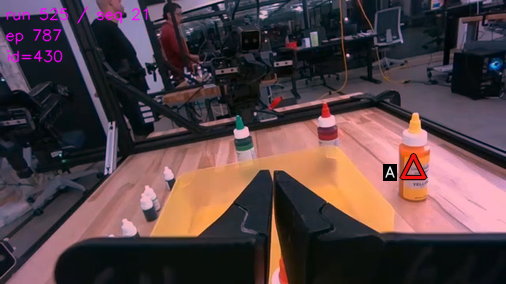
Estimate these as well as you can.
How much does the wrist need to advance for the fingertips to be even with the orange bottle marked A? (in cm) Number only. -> 20.0
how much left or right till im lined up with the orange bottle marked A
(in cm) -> right 19.9
